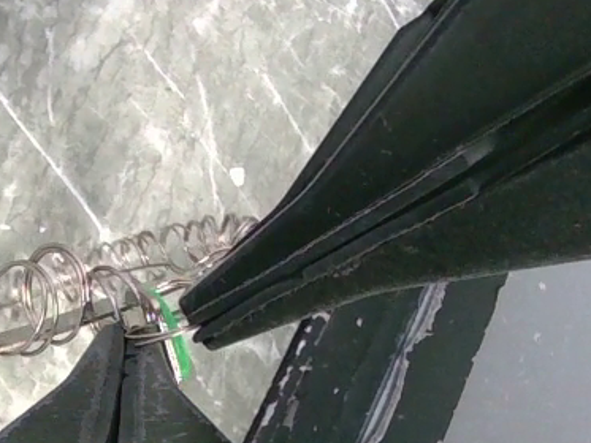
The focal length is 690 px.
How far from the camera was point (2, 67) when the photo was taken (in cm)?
30.2

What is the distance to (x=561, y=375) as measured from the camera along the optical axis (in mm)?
486

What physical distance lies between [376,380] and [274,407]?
2.68 inches

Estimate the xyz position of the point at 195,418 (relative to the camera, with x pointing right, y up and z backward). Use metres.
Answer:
(-0.014, -0.027, -0.091)

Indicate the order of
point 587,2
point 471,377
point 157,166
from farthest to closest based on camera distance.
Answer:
point 471,377 > point 157,166 > point 587,2

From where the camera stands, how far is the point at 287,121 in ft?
1.270

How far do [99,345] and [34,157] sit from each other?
210 millimetres

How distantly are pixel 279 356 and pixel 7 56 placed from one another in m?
0.207

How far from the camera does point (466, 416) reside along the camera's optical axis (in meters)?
0.436

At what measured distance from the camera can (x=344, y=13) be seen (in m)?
0.415

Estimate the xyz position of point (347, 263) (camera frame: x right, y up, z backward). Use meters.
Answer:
(0.008, -0.007, -0.110)

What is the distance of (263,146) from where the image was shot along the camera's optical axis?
0.377m

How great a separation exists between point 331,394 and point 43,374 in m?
0.163

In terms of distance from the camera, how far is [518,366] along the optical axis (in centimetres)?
46.4

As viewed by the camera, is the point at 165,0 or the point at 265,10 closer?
the point at 165,0

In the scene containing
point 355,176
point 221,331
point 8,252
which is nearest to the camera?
point 355,176

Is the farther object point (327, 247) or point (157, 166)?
point (157, 166)

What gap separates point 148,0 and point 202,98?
56 millimetres

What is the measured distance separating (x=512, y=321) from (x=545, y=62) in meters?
0.399

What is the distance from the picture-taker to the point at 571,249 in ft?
0.315

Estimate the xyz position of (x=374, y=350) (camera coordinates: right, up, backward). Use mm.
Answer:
(44, -74, -405)

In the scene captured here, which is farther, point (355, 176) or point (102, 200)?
point (102, 200)

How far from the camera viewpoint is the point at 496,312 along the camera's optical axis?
45.6 cm
